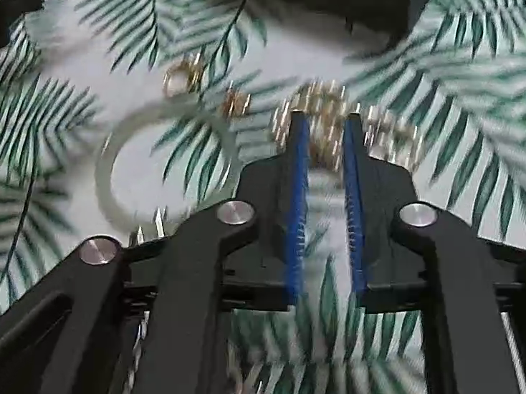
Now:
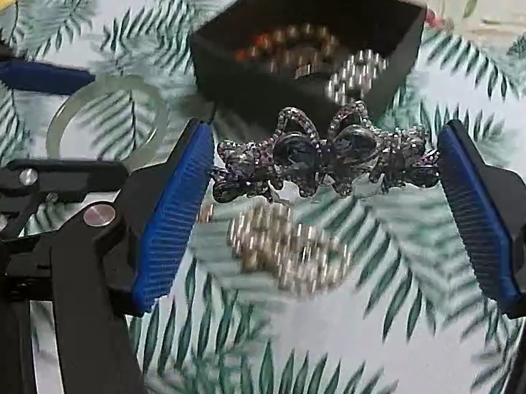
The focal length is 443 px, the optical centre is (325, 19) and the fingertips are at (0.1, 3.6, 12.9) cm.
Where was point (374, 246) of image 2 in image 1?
[448, 126]
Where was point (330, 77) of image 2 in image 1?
out of view
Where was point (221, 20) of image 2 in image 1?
out of view
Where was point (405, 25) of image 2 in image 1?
out of view
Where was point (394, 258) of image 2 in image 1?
[474, 139]
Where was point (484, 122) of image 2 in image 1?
out of view
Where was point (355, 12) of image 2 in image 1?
out of view
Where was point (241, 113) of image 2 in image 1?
out of view
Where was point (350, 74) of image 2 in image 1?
out of view
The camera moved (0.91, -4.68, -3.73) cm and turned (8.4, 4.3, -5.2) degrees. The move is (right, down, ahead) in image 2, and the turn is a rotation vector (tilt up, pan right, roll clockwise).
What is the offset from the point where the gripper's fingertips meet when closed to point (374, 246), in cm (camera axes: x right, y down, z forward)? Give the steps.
Same point in image 1: (448, 126)
Lens distortion: too large to triangulate
Depth by eye ≈ 22.6 cm
Right of the camera ≈ 2.7 cm
Down from the camera ≈ 12.8 cm
Offset = (right, down, depth) - fingertips = (2.7, 12.8, 22.6) - (0.1, 3.6, 12.9) = (2.6, 9.2, 9.7) cm
If I closed now, would that point be between the fingertips? no
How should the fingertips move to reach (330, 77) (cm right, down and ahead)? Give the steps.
Same point in image 1: out of view, so can't triangulate
Depth by eye ≈ 33.9 cm
Right of the camera = (x - centre x) × depth / focal length = (330 - 325) × 33.9 / 443 = 0.4 cm
Down from the camera = (y - centre y) × depth / focal length = (77 - 19) × 33.9 / 443 = 4.4 cm
Offset = (right, down, depth) - fingertips = (0.4, 4.4, 33.9) - (0.1, 3.6, 12.9) = (0.3, 0.8, 21.0) cm
If I closed now, would that point be between the fingertips? no
